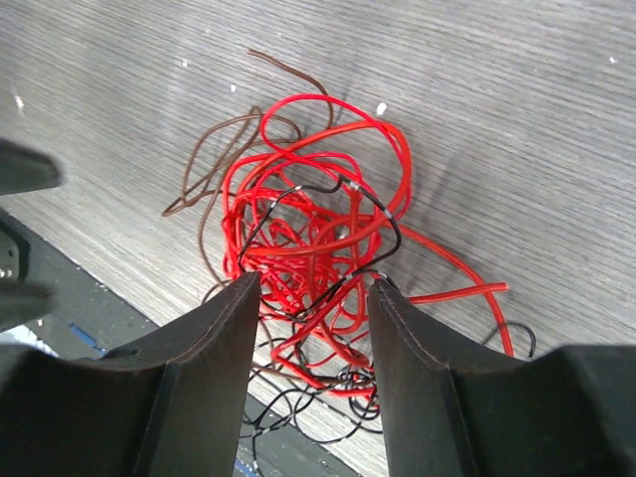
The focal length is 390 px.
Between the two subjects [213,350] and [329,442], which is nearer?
[213,350]

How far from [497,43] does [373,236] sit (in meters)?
0.087

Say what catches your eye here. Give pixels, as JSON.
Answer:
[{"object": "cables", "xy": [318, 238]}]

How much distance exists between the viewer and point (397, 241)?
17.4 centimetres

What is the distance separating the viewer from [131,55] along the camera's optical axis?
0.224 metres

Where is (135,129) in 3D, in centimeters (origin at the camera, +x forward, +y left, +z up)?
(23.7, 11.3, 6.6)

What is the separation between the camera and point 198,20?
0.650ft

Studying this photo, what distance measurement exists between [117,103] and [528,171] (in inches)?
9.09

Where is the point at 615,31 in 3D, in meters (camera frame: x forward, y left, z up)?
(0.128, -0.098, 0.068)

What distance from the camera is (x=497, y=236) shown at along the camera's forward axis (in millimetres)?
159

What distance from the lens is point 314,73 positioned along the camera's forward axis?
0.177m

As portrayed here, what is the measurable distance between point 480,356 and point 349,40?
14.4 centimetres

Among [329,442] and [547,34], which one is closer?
[547,34]

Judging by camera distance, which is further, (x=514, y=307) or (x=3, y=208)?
(x=3, y=208)

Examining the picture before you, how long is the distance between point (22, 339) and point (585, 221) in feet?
1.487

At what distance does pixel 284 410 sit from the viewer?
0.784ft

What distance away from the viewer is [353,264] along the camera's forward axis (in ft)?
0.577

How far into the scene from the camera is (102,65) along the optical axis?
236 mm
